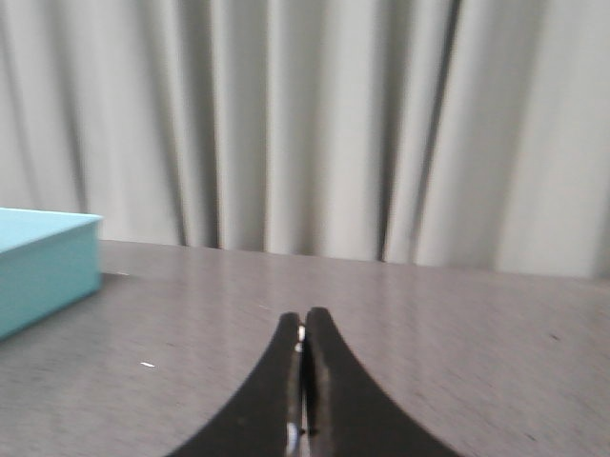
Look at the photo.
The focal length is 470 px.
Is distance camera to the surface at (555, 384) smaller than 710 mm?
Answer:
Yes
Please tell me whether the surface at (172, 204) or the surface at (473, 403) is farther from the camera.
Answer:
surface at (172, 204)
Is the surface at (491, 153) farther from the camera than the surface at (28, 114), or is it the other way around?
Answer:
surface at (28, 114)
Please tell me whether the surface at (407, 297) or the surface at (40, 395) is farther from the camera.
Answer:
surface at (407, 297)
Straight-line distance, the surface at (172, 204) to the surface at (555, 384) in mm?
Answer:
633
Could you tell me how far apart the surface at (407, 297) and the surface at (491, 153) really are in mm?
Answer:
242
